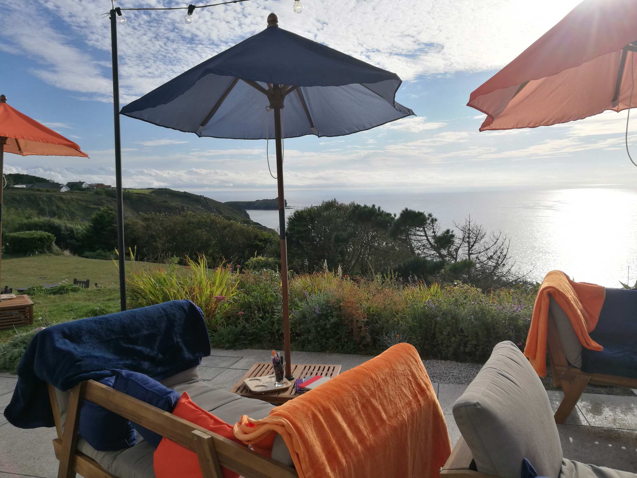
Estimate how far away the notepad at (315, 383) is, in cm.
253.7
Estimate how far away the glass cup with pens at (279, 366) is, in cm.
252.7
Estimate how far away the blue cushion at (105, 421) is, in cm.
181.8
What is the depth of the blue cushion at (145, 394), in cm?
159.6
